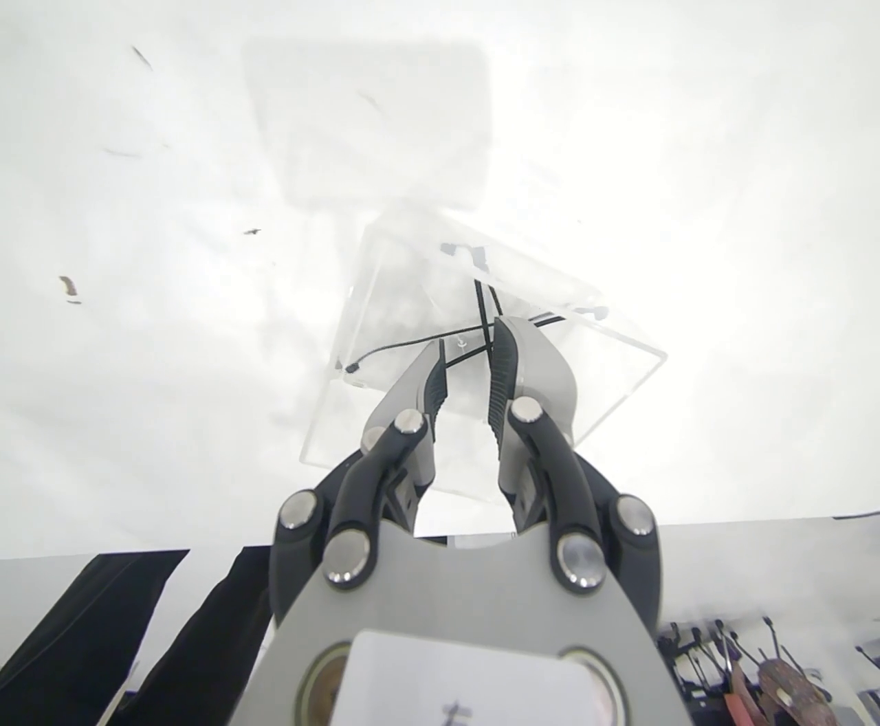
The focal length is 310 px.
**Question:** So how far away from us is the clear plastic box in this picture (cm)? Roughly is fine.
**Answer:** Somewhere near 12 centimeters.

